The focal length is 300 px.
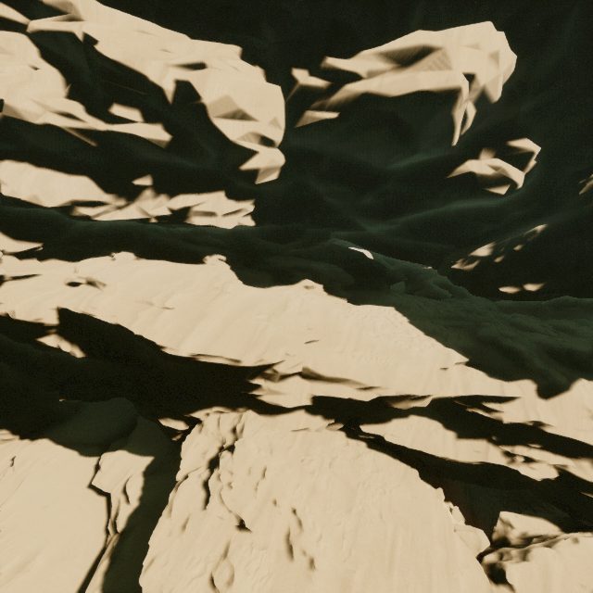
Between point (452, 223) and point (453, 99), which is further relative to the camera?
point (452, 223)

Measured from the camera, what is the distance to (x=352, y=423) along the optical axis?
12242mm

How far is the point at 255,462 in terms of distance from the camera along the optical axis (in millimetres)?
9719

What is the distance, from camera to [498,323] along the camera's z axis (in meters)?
15.6

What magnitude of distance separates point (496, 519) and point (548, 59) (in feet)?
63.2

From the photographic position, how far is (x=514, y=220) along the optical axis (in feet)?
51.5

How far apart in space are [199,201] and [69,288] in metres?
5.96

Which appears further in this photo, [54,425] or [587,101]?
[54,425]

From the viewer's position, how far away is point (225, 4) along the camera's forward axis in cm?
1209

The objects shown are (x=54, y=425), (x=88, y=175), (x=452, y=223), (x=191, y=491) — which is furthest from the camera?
(x=54, y=425)

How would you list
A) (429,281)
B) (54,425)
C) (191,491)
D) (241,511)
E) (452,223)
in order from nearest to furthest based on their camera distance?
1. (241,511)
2. (191,491)
3. (452,223)
4. (54,425)
5. (429,281)

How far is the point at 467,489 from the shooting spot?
15.1 meters

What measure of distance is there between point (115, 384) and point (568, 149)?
72.9 feet

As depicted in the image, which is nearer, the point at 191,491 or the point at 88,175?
the point at 191,491

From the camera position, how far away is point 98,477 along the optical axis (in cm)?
1412

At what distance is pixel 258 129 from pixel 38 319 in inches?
402

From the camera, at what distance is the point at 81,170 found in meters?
10.6

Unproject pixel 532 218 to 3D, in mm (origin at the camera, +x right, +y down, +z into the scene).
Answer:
(11756, -3903, 14781)

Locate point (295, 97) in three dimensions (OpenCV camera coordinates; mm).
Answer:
(-54, -7667, 11438)

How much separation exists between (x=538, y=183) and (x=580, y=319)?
8.32 metres

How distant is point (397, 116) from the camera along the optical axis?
1006cm

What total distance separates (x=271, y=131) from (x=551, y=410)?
47.9 ft

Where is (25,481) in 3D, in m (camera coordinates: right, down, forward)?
(-13.03, 8.88, 14.25)
